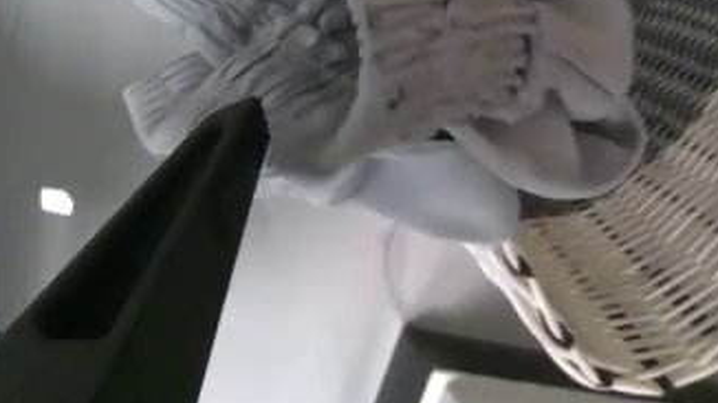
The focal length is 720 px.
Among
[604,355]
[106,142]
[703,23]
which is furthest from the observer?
[106,142]

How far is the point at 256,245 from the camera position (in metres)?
0.721

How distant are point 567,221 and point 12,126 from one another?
0.465 m

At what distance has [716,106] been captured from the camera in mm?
414

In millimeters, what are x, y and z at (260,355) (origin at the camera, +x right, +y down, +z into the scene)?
(-94, 154, 764)

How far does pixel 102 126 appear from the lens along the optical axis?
650 mm

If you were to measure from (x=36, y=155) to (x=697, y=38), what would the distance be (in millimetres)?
540

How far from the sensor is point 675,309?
0.343 metres

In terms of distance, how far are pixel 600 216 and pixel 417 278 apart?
38.0 cm

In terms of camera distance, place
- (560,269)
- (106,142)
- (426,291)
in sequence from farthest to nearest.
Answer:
(426,291) → (106,142) → (560,269)

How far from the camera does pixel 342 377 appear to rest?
79.6 centimetres

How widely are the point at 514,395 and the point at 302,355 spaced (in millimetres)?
222

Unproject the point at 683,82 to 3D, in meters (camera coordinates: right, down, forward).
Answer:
(0.219, -0.079, 0.448)

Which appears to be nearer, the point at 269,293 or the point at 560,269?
the point at 560,269

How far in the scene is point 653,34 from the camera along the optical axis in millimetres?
491

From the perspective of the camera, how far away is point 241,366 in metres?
0.762

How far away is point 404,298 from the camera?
789 mm

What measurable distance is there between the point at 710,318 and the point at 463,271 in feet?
1.562

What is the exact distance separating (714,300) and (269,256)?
1.547 feet

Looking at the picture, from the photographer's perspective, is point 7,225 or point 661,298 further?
point 7,225

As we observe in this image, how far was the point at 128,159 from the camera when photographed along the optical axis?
0.665 meters

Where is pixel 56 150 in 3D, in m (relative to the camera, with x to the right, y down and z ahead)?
(-0.252, -0.045, 0.649)

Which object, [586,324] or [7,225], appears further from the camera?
[7,225]
